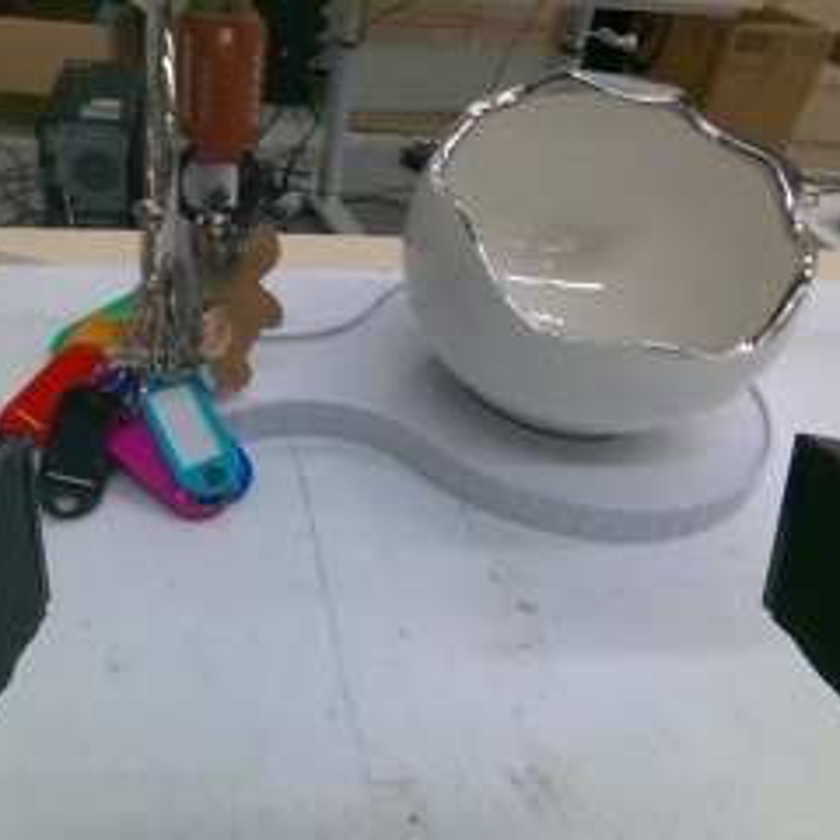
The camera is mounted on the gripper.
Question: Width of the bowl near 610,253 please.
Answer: 12.5 centimetres.

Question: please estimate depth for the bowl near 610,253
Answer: 30.9 centimetres.

